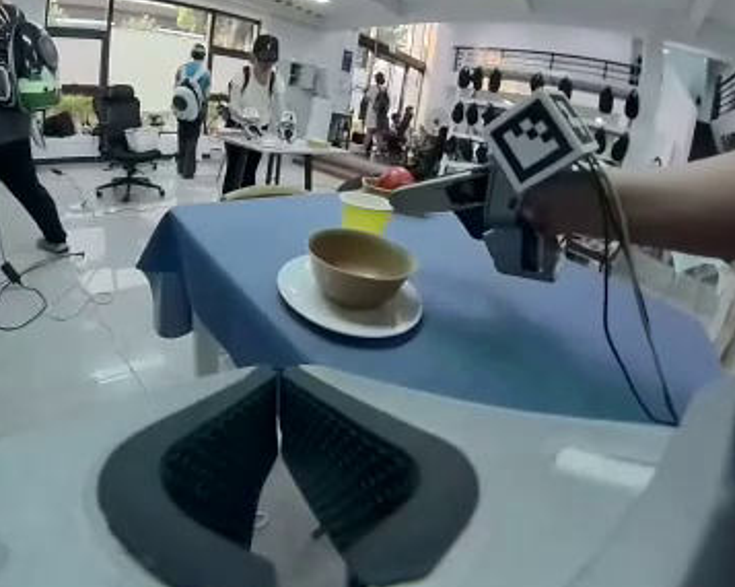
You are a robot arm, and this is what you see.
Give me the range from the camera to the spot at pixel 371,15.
Approximately 387.2 centimeters.
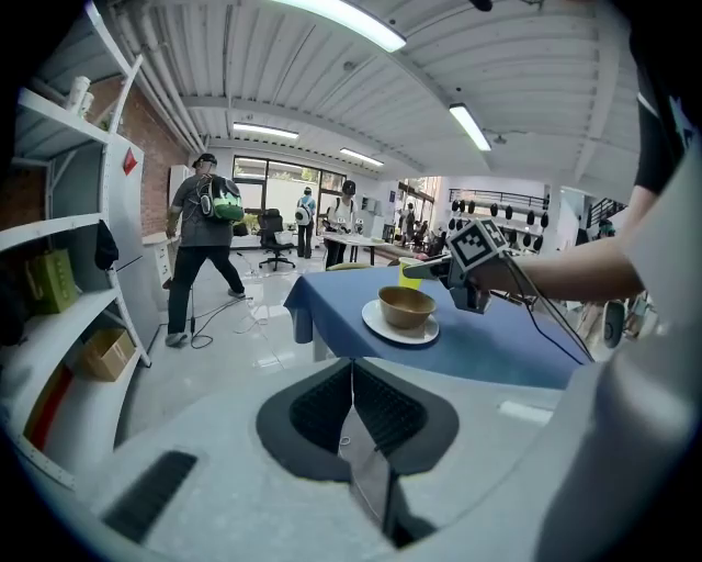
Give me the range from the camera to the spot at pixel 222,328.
Approximately 126.3 centimeters.
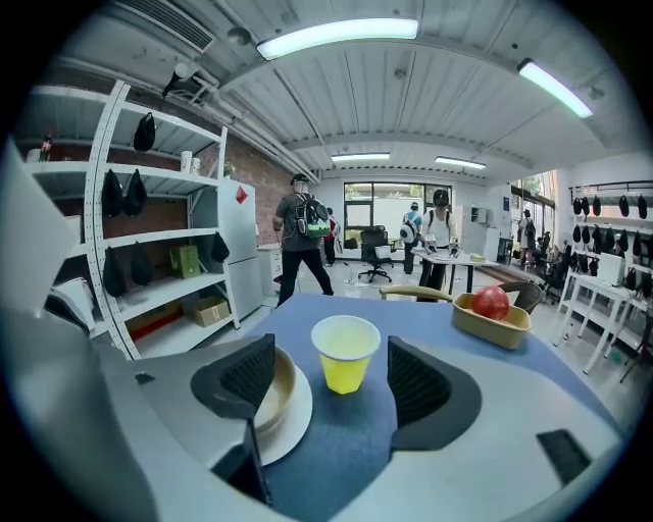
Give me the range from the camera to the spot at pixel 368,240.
Approximately 321.7 centimeters.
